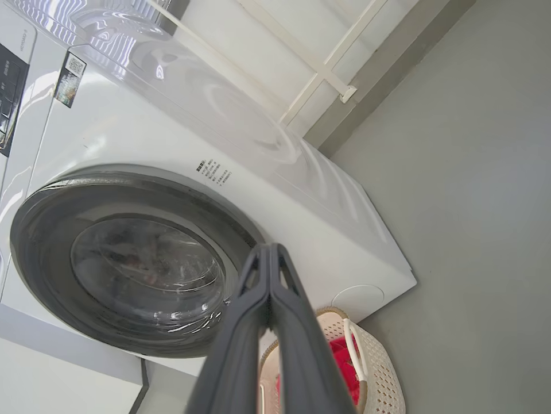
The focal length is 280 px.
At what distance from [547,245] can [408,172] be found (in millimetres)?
446

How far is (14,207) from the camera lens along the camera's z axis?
1.413ft

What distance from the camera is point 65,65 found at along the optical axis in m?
0.351

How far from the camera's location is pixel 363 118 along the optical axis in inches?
50.23

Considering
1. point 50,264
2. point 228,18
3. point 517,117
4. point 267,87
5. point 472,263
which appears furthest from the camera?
point 267,87

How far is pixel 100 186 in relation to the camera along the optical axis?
392 mm

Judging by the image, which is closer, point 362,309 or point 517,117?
point 362,309

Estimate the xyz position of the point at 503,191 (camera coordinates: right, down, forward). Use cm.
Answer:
(46.4, -3.0, 59.2)

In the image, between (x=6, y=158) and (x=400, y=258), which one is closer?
(x=6, y=158)

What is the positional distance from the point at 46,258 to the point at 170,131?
0.314m

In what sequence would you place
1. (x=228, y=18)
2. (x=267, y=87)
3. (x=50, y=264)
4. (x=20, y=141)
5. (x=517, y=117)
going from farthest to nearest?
(x=267, y=87)
(x=228, y=18)
(x=517, y=117)
(x=50, y=264)
(x=20, y=141)

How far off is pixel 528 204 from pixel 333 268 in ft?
1.255

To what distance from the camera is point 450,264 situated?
595 mm

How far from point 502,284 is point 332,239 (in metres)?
0.308

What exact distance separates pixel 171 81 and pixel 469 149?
709 millimetres

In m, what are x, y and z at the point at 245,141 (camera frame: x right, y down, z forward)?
(-0.055, -0.117, 0.513)

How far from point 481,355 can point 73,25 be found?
2.647 feet

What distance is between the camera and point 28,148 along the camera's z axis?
0.392 metres

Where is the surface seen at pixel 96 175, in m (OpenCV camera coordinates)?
(-0.258, -0.046, 0.394)

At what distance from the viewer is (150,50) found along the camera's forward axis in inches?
20.43

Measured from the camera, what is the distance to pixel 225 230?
0.436 meters

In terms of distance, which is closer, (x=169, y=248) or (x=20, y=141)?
(x=20, y=141)

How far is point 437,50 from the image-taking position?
113.3 cm
